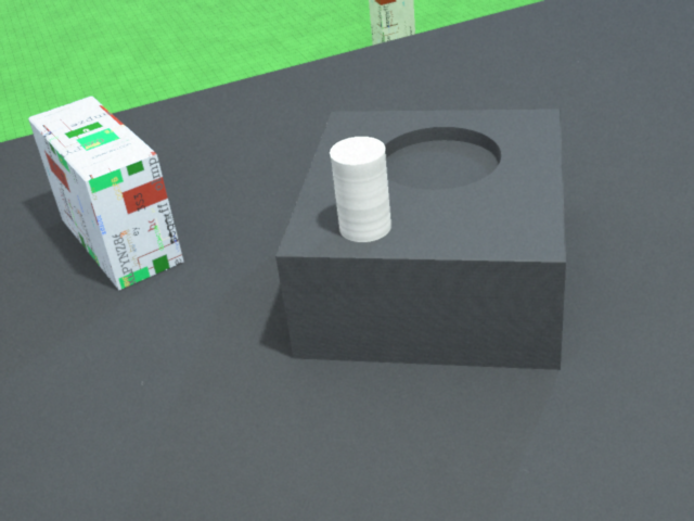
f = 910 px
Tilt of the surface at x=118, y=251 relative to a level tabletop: 90 degrees
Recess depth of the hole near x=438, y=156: 0.007 m
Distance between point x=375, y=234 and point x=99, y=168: 0.128 m
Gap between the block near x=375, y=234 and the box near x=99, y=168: 0.066 m
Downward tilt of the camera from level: 36 degrees
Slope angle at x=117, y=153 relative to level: 0 degrees
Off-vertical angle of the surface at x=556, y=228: 90 degrees
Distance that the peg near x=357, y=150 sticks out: 0.033 m
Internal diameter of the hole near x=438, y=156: 0.052 m
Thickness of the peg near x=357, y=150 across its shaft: 0.019 m
